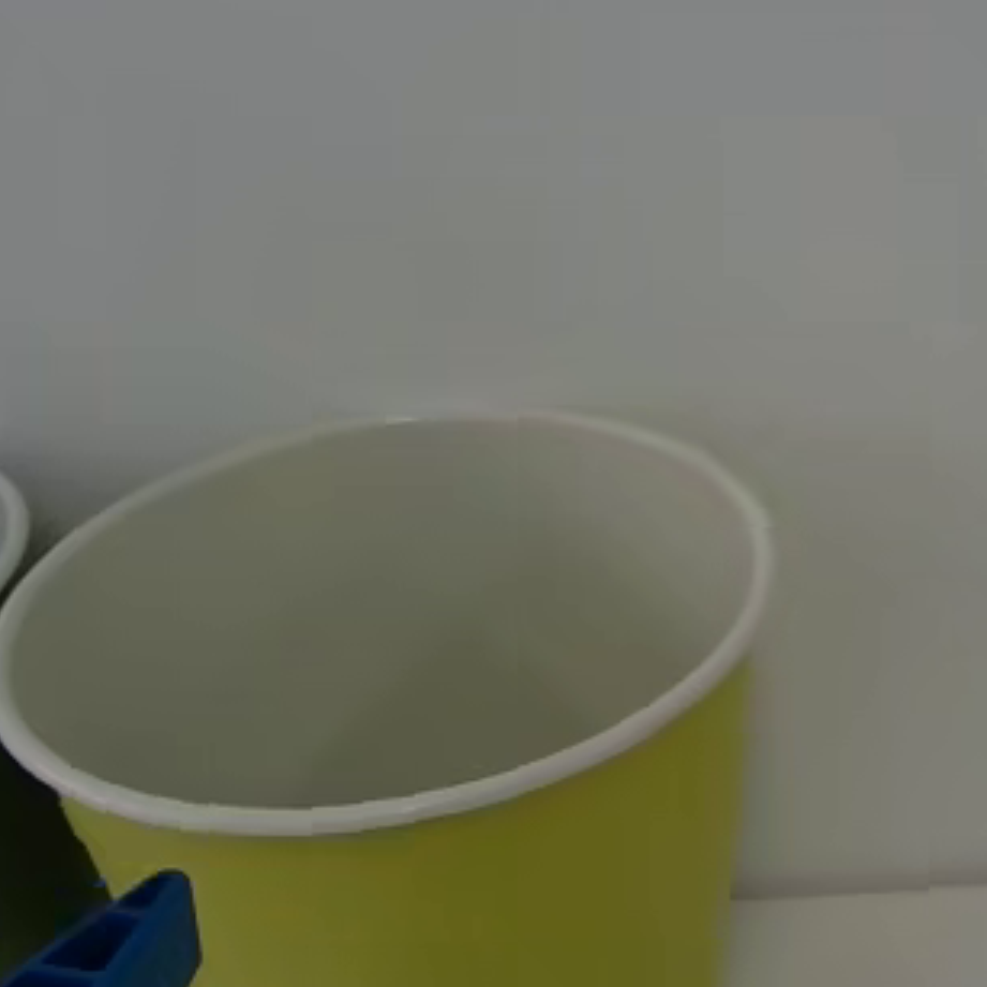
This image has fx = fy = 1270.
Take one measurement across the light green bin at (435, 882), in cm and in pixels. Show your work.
True size ≈ 17.3 cm
Edges: (68, 821), (726, 891)
Size in pixels = √((726 − 68)² + (891 − 821)²) = 662 px
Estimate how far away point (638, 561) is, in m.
0.412
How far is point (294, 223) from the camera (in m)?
0.402
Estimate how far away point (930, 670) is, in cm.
49.1
